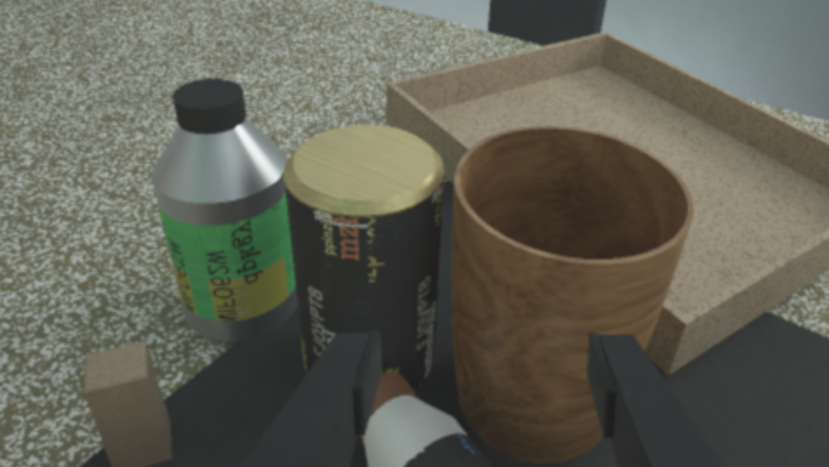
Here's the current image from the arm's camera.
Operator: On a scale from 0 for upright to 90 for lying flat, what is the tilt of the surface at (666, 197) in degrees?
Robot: 0 degrees
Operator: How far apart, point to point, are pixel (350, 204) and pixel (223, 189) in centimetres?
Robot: 8 centimeters
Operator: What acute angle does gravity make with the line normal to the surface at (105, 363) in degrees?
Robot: 0 degrees
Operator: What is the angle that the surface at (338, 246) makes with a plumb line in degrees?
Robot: 0 degrees
